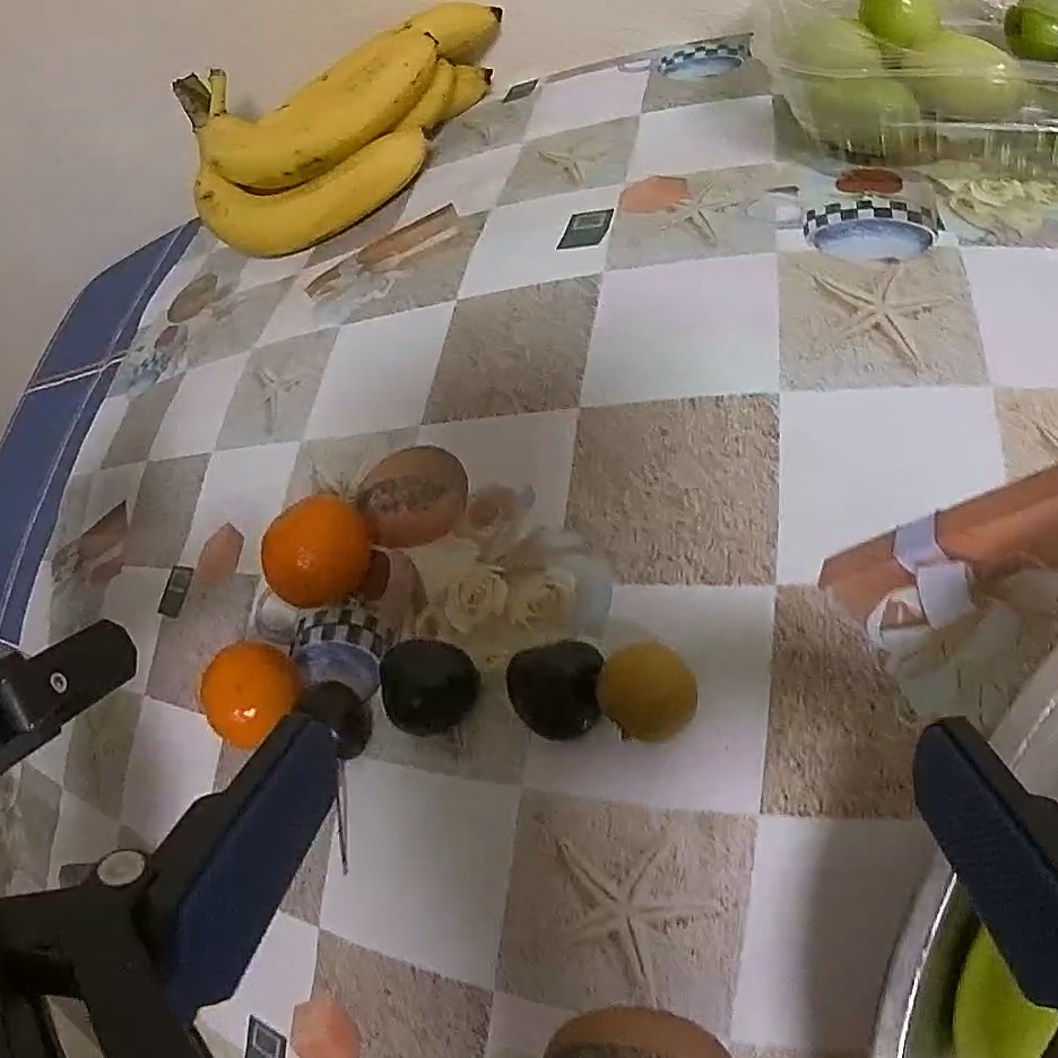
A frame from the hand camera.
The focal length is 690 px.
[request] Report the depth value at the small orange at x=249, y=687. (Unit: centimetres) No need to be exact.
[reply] 20
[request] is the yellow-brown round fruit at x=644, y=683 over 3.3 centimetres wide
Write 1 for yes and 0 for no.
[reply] 0
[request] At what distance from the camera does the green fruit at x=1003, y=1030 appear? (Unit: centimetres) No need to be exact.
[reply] 10
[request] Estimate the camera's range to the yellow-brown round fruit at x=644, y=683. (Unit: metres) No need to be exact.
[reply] 0.16
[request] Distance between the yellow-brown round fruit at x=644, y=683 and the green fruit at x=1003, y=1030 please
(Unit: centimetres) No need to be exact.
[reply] 12
